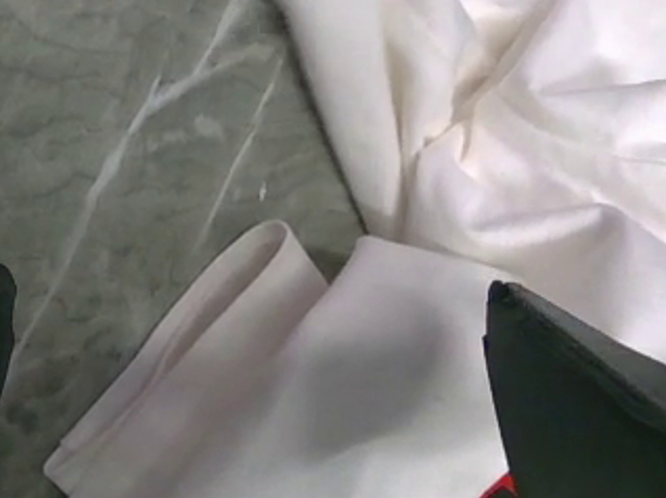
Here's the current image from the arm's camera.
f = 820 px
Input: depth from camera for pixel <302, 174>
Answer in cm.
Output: 22.0
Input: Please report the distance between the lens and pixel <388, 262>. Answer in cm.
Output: 19.5
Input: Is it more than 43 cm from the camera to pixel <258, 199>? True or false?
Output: false
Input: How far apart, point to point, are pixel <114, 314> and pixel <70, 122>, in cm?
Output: 4.5
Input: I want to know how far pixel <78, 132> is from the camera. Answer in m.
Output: 0.177
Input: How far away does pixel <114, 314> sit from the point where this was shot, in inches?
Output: 7.4
